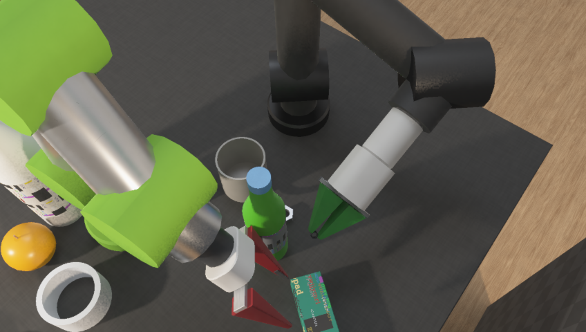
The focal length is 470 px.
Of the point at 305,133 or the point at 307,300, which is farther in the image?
the point at 305,133

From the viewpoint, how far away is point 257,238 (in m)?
0.628

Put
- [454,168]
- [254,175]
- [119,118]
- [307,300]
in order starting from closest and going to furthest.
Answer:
[119,118], [254,175], [307,300], [454,168]

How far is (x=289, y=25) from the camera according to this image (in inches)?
26.44

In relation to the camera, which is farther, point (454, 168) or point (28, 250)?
point (454, 168)

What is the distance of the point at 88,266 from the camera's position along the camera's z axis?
70.4cm

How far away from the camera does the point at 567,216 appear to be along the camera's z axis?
1670mm

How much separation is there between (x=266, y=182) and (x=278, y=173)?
27.2cm

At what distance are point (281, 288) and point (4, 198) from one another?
1.685 ft

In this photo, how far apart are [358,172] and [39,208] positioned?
502 mm

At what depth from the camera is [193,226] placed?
49.6cm

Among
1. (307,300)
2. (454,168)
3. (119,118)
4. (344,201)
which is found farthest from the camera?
(454,168)

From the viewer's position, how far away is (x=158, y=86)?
942 millimetres

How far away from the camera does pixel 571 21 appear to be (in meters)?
2.162

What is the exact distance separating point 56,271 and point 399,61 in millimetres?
581

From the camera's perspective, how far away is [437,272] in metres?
0.741

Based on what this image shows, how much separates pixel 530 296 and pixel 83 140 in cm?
106.9

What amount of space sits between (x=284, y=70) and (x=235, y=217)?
0.259 metres

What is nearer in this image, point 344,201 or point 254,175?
point 254,175

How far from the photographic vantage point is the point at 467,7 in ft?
7.270

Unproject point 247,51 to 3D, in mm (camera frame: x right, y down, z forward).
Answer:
(-97, -242, 986)

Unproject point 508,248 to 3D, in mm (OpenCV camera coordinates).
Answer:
(744, 285, 1613)

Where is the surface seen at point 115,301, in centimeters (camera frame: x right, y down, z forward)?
(-27.5, 21.1, 72.4)
